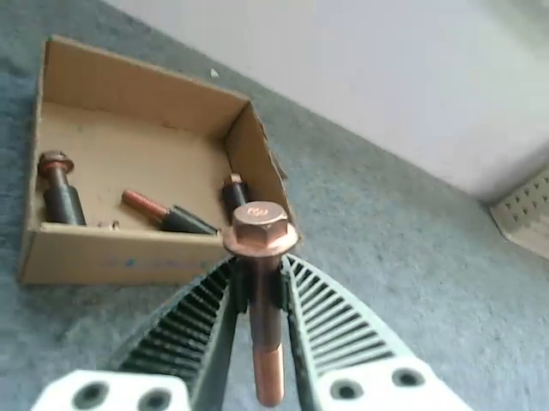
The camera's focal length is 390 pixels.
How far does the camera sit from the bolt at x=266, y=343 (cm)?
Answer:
12.2
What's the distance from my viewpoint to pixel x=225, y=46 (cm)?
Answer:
44.2
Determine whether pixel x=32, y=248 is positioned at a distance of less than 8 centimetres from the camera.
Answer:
no
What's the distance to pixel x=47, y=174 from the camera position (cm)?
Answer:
22.4
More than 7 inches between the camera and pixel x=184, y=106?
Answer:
yes
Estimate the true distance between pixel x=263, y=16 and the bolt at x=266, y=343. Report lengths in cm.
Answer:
38.8
